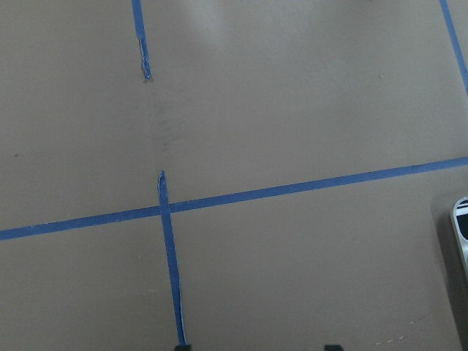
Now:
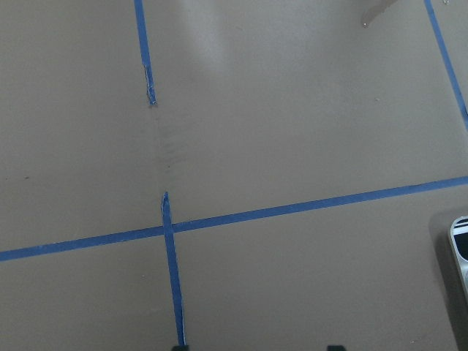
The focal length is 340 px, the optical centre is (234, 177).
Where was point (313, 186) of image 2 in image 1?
[314, 165]
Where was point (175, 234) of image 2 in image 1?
[172, 214]
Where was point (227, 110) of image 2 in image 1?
[225, 86]
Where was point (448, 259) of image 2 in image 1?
[450, 240]
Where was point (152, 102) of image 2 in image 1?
[147, 77]
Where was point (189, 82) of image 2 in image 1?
[185, 56]
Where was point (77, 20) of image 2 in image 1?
out of view
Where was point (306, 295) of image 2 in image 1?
[305, 276]
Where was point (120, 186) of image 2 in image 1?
[114, 165]
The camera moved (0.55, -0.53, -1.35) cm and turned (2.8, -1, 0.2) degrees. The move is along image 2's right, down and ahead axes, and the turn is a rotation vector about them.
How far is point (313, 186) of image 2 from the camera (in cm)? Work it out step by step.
Match in image 1: (314, 165)
Lens distortion: small
Corrected for the turn = (314, 165) rotated by (-2.8, 1, -0.2) degrees = (320, 181)
Disparity in x = 320 - 313 = 7 px, too small to triangulate
Estimated depth: about 40.8 cm
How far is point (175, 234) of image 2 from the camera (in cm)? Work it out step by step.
Match in image 1: (172, 214)
Lens distortion: small
Corrected for the turn = (172, 214) rotated by (-2.8, 1, -0.2) degrees = (178, 231)
Disparity in x = 178 - 175 = 3 px, too small to triangulate
Estimated depth: about 38.1 cm
